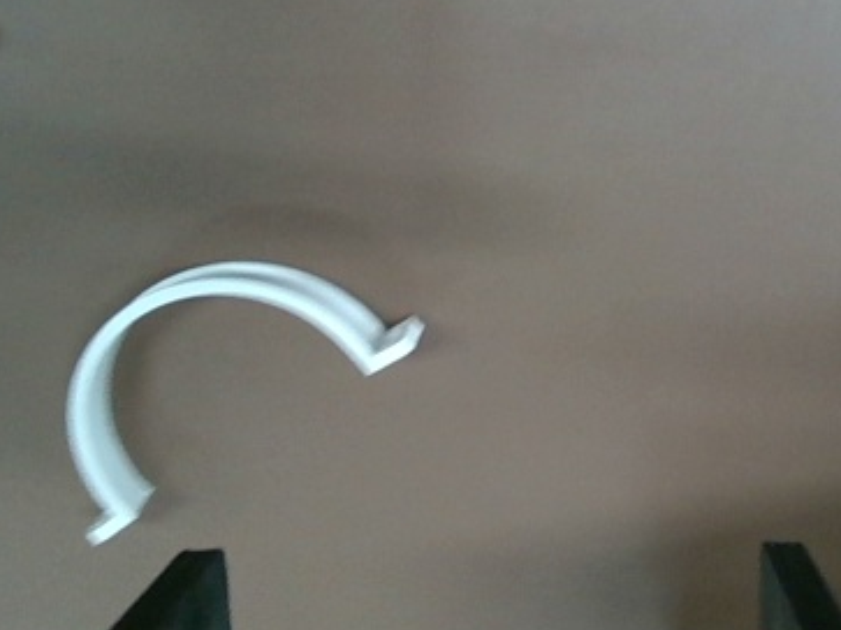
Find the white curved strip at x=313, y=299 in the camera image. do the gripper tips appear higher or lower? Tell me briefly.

In the camera image, the gripper tips appear lower than the white curved strip at x=313, y=299.

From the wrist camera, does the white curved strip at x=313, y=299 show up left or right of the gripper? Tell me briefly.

Easy: left.

